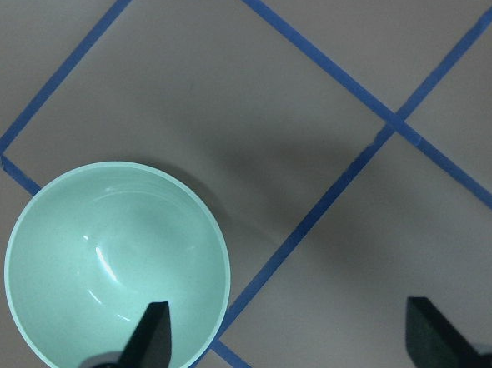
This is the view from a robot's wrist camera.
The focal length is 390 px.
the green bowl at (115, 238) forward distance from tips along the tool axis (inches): 5.6
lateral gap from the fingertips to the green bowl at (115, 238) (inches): 4.9 to the left
